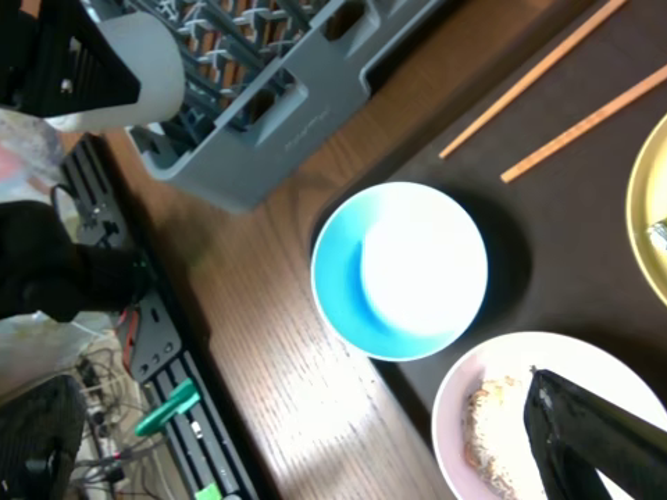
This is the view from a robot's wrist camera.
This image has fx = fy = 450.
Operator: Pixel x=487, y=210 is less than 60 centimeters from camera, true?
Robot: yes
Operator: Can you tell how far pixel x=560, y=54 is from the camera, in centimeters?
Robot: Measured from the camera, pixel x=560, y=54 is 32.5 centimeters away.
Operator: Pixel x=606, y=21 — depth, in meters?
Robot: In camera coordinates, pixel x=606, y=21 has a depth of 0.319 meters.
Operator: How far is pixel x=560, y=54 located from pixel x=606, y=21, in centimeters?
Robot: Between pixel x=560, y=54 and pixel x=606, y=21, the distance is 3.4 centimeters.
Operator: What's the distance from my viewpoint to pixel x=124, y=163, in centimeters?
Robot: From where the picture was taken, pixel x=124, y=163 is about 50.4 centimeters away.
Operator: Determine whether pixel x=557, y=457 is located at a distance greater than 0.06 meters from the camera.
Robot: yes
